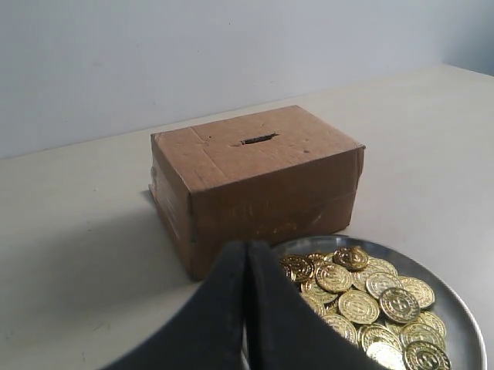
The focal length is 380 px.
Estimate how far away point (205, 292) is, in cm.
8.5
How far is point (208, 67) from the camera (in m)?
0.680
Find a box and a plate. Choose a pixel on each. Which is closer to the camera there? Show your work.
Box: pixel (272, 176), depth ~ 35.1 cm
Plate: pixel (465, 347), depth ~ 30.6 cm
Compare the depths: 30.6 < 35.1
Closer: plate
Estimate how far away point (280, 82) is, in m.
0.768
